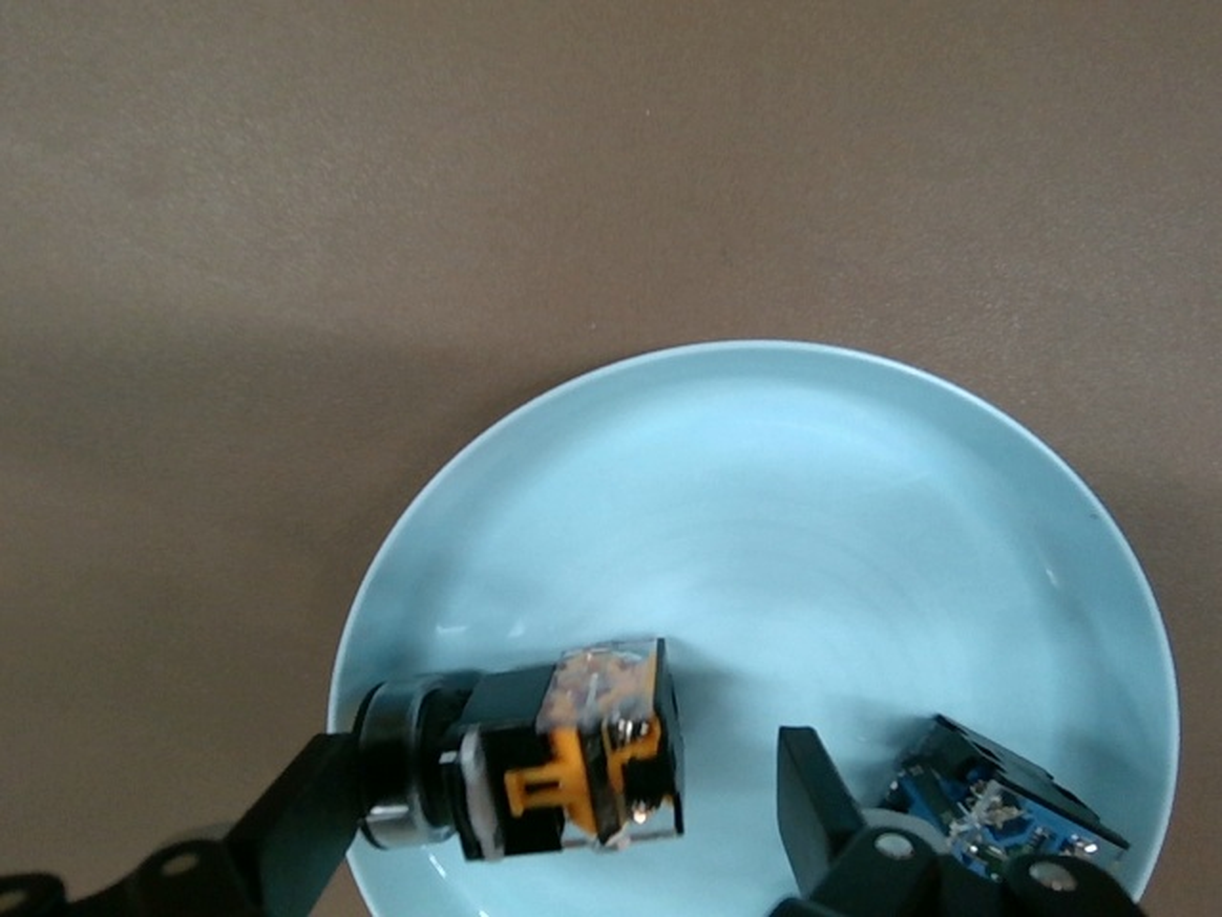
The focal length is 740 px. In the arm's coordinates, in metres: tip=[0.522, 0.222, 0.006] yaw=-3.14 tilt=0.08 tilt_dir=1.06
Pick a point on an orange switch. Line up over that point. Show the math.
Orange switch: at (547, 770)
Spot straight below the gripper: (570, 746)
Error right in the image: about -0.003 m
Error up in the image: about 0.007 m (as if seen from straight overhead; perspective puts the point's pixel below the landing spot)
Image right, in the arm's axes = (cos(yaw), sin(yaw)) = (cos(-3.14), sin(-3.14)) = (-1.000, -0.002)
Image up, in the arm's axes = (-sin(yaw), cos(yaw)) = (0.002, -1.000)
Move = error right * image right + error up * image up = -0.003 * (-1.000, -0.002) + 0.007 * (0.002, -1.000) = (0.003, -0.007) m
Target = tip + move = (0.522, 0.222) + (0.003, -0.007) = (0.525, 0.215) m
Length of the move = sqrt(0.003^2 + (-0.007)^2) = 0.008 m
Lined up already (within 0.02 m)? 0.008 < 0.02, so yes
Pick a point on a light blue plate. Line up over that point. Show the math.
Light blue plate: at (802, 497)
Spot straight below the gripper: (570, 746)
Error right in the image: about 0.053 m
Error up in the image: about 0.053 m
Image right, in the arm's axes = (cos(yaw), sin(yaw)) = (cos(-3.14), sin(-3.14)) = (-1.000, -0.002)
Image up, in the arm's axes = (-sin(yaw), cos(yaw)) = (0.002, -1.000)
Move = error right * image right + error up * image up = 0.053 * (-1.000, -0.002) + 0.053 * (0.002, -1.000) = (-0.053, -0.053) m
Target = tip + move = (0.522, 0.222) + (-0.053, -0.053) = (0.469, 0.169) m
Length of the move = sqrt((-0.053)^2 + (-0.053)^2) = 0.075 m
Lined up already (within 0.02 m)? 0.075 >= 0.02, so no
